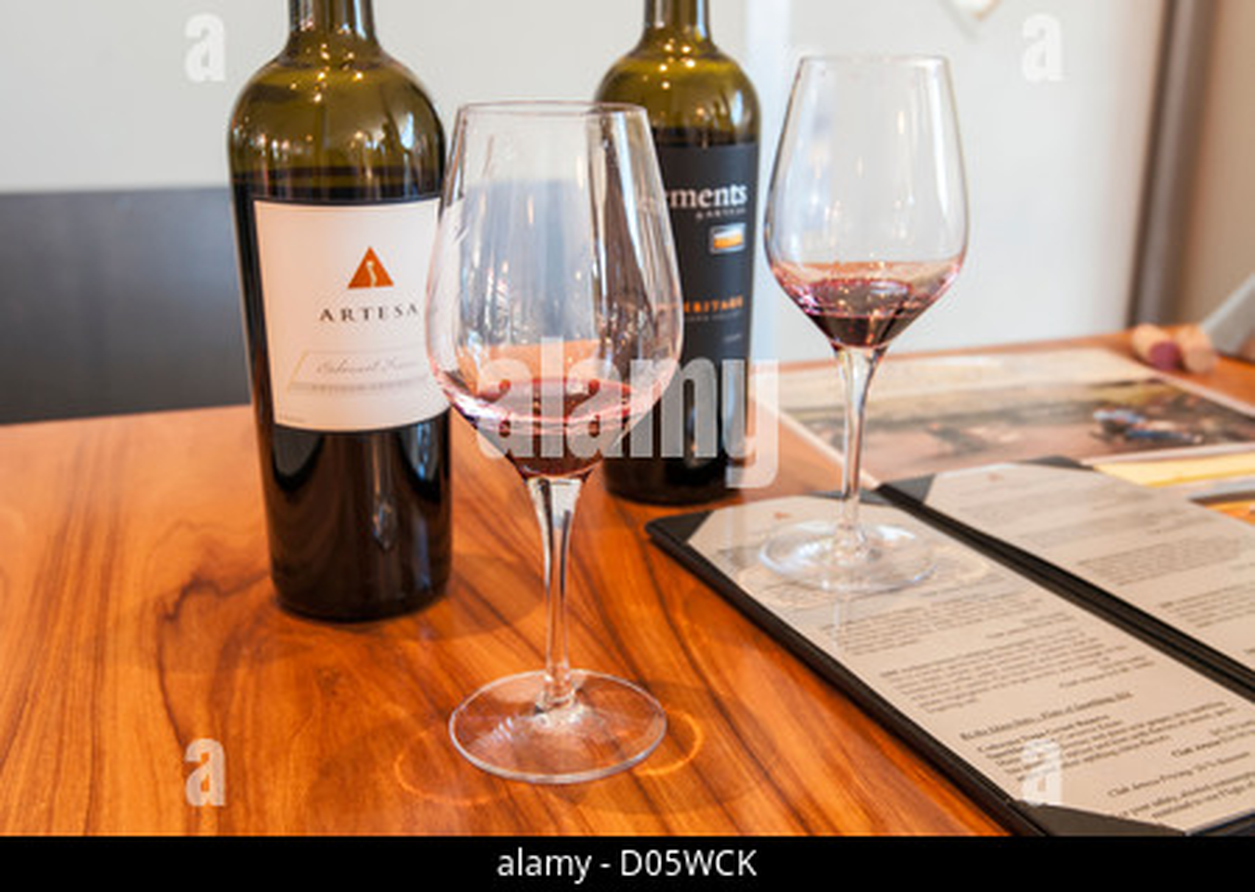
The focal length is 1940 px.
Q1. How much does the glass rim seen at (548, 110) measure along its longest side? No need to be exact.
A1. 57 millimeters.

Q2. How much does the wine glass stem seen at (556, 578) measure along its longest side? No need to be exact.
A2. 77 millimeters.

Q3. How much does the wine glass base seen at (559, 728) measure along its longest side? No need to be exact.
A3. 73 millimeters.

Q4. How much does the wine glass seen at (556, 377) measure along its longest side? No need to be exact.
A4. 213 millimeters.

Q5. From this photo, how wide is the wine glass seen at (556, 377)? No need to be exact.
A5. 74 millimeters.

